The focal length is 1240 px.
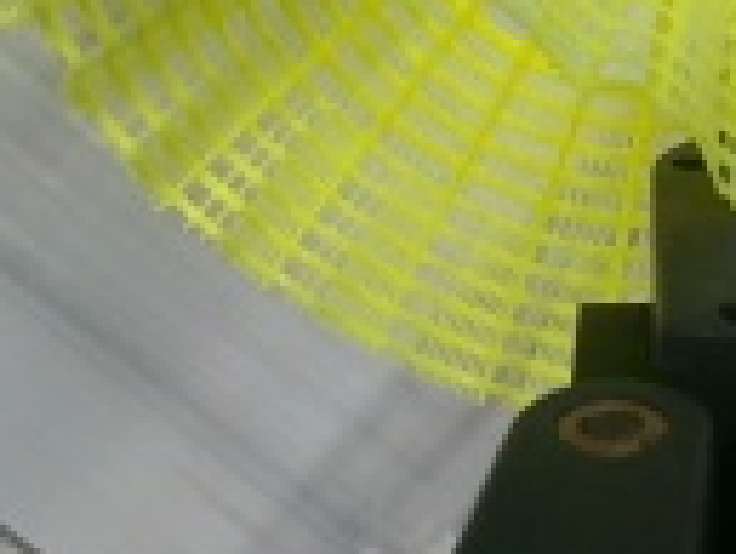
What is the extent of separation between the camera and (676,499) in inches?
2.71

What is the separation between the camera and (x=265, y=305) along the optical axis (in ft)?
0.734

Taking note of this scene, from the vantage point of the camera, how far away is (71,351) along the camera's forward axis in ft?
0.746

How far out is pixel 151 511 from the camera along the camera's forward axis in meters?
0.229

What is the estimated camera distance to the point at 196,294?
0.225 metres

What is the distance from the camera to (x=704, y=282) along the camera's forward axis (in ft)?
0.297

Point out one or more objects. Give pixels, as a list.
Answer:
- yellow shuttlecock (470, 59)
